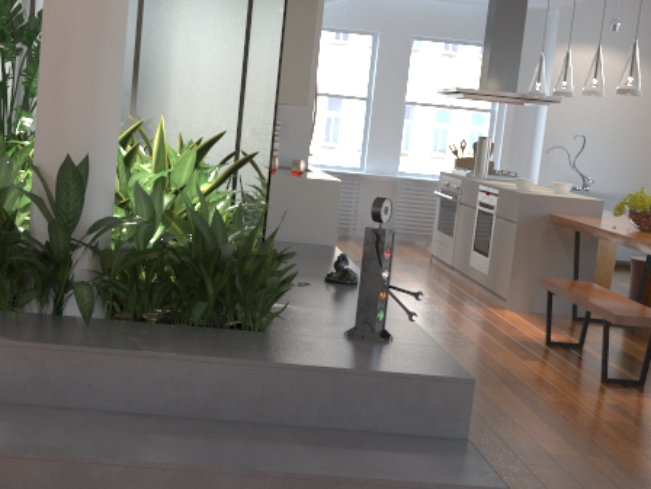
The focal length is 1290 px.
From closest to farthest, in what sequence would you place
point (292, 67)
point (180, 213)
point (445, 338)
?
point (180, 213) < point (445, 338) < point (292, 67)

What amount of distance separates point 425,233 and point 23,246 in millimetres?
9320

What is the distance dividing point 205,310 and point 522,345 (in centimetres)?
326

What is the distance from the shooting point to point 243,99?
9.05 meters

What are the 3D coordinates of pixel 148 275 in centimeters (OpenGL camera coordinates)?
(-68, -12, -496)

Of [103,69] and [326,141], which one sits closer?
[103,69]

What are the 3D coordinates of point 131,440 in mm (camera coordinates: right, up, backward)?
(-618, -622, -4051)

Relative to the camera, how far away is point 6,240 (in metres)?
4.85

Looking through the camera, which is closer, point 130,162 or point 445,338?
point 130,162

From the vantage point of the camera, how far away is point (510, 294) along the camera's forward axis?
30.2 feet

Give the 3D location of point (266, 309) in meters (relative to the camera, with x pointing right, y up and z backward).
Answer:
(-0.23, -0.26, -5.07)

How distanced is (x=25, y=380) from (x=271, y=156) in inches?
72.2

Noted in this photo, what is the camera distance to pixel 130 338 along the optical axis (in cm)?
462

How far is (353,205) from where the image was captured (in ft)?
45.7

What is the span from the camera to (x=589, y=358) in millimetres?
7484

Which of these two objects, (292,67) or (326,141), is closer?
(292,67)

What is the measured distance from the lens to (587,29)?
530 inches

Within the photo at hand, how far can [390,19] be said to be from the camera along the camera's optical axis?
45.2ft

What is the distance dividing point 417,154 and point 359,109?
0.80 metres

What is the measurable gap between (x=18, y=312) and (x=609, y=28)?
9054 millimetres

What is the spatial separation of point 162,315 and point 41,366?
766 millimetres

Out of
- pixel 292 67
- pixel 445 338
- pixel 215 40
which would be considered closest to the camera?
pixel 445 338

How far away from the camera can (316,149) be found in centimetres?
1394
